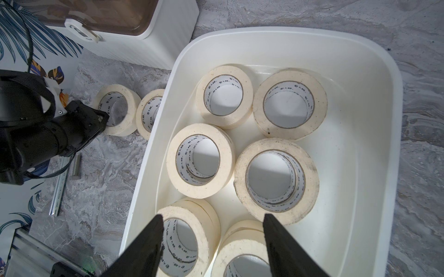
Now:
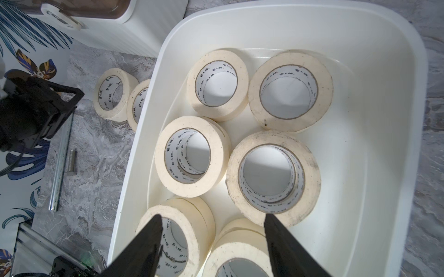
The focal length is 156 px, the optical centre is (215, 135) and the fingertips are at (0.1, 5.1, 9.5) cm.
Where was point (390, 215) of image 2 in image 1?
[377, 212]
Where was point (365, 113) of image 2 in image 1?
[355, 124]
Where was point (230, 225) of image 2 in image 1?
[235, 226]
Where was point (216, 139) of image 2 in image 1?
[225, 145]
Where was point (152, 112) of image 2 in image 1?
[165, 119]
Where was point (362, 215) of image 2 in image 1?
[354, 214]
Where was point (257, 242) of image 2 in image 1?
[262, 239]
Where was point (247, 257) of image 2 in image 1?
[254, 253]
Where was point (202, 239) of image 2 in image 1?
[210, 238]
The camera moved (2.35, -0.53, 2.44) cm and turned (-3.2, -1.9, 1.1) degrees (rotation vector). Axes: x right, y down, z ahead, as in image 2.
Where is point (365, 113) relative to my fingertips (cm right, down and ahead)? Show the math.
Same point in image 1: (355, 124)
Lens distortion: small
Without the rotation = (355, 124) rotated by (3.2, 1.9, -1.1) degrees = (365, 112)
Shift in y = 112 - 113 = -1 px, too small to triangulate
Depth ≈ 21.7 cm
Right of the camera ≈ 21.1 cm
Down from the camera ≈ -2.9 cm
Offset = (right, down, depth) - fingertips = (21.1, -2.9, 21.7) - (0.1, 5.1, 9.5) = (21.0, -8.0, 12.2) cm
Between the fingers? no
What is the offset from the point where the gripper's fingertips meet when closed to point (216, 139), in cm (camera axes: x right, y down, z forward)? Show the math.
Same point in image 1: (225, 145)
Lens distortion: small
Without the rotation = (225, 145) rotated by (3.2, 1.9, -1.1) degrees = (230, 136)
Shift in x = 230 - 216 = 14 px
Pixels from centre = 230 - 215 = 15 px
Depth = (focal length * move right - pixels from centre * move ahead) / shift = (156 * 2.35 - 15 * 2.44) / 14 = (366.6 - 36.6) / 14 = 330 / 14 = 23.6 cm
Right of the camera = (x - centre x) * depth / focal length = (216 - 215) * 23.6 / 156 = 0.2 cm
Down from the camera = (y - centre y) * depth / focal length = (139 - 135) * 23.6 / 156 = 0.6 cm
Offset = (right, down, depth) - fingertips = (0.2, 0.6, 23.6) - (0.1, 5.1, 9.5) = (0.1, -4.5, 14.1) cm
Between the fingers? no
